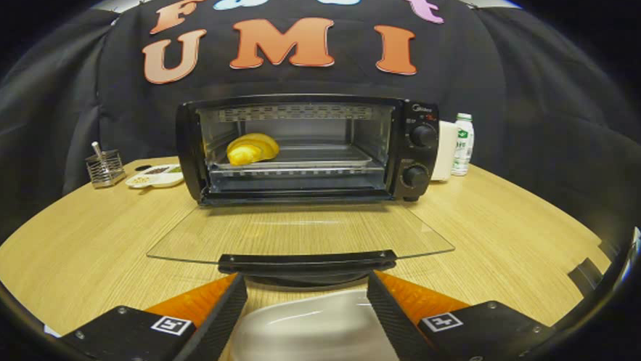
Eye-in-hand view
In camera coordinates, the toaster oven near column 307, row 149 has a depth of 44.3cm.
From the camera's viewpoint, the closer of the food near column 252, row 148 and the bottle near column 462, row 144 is the food.
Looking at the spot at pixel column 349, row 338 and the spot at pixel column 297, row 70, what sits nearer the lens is the spot at pixel column 349, row 338.
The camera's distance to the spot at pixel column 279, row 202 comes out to 32.8cm.
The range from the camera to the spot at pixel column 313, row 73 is 81.4cm.
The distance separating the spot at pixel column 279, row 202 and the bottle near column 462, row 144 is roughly 42.6cm.
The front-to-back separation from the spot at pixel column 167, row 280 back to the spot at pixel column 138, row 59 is 53.5cm.
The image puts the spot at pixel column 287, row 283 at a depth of 17.0cm.
